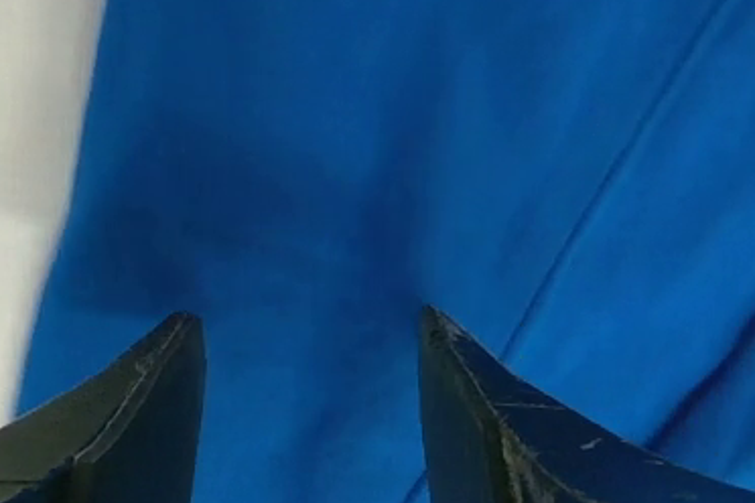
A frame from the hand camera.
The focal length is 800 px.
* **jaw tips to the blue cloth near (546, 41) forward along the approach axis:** 28 millimetres
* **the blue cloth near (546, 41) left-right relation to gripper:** Right
